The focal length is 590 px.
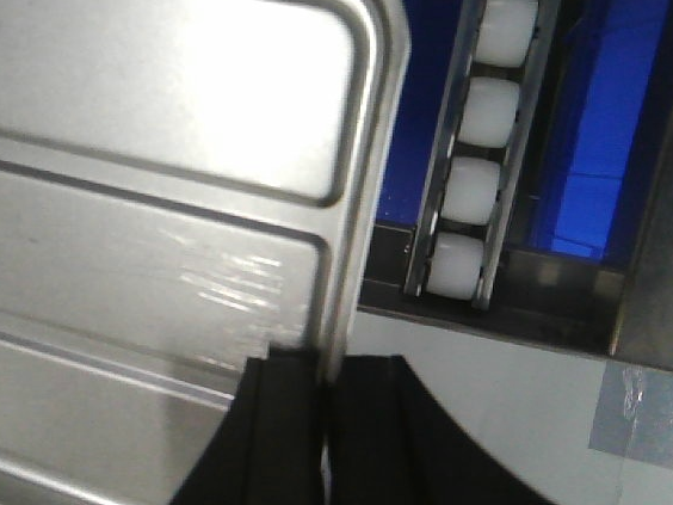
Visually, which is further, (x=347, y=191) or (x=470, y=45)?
(x=470, y=45)

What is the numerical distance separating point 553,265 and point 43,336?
222 mm

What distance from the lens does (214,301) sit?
125mm

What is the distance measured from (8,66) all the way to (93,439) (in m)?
0.09

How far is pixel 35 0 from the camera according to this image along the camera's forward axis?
113mm

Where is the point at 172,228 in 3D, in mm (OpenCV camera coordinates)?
(-34, -5, 121)

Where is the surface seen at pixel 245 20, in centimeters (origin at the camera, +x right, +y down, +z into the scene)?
(-1.8, -4.6, 11.5)

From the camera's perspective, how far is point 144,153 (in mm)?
116

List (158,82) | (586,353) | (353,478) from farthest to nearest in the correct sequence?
(586,353)
(158,82)
(353,478)

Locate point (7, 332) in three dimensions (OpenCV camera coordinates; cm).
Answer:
(-7.7, 1.9, 13.7)

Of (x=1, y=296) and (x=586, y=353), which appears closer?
(x=1, y=296)

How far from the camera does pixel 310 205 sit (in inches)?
4.66

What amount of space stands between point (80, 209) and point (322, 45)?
0.06 metres

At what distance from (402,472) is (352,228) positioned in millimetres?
51

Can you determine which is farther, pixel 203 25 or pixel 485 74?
pixel 485 74

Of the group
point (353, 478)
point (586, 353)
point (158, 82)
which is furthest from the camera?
point (586, 353)

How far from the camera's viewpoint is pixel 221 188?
0.380ft

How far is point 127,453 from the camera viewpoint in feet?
0.46

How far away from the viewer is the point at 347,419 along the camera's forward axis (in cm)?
9.2

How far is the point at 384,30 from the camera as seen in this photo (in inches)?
4.30

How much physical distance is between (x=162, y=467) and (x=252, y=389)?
5.4cm

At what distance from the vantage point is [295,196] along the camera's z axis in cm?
11.7

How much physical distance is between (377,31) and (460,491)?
0.261ft
